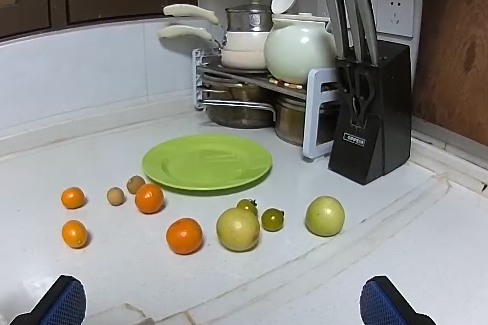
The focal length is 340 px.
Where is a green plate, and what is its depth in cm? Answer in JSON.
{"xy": [211, 160], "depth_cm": 59.8}
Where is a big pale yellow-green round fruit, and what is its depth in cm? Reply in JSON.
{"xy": [238, 229], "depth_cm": 36.6}
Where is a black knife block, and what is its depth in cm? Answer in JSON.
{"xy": [370, 146], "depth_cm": 49.4}
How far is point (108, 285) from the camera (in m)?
0.332
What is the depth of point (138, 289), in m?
0.330
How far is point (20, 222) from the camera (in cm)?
43.0
